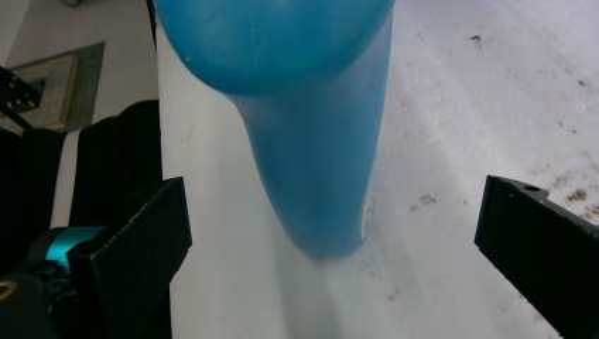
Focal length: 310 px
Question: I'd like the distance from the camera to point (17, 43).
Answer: About 1727 mm.

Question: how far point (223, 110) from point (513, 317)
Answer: About 222 mm.

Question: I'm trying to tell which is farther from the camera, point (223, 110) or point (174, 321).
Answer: Point (223, 110).

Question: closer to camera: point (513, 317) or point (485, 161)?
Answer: Point (513, 317).

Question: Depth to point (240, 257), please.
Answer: About 184 mm.

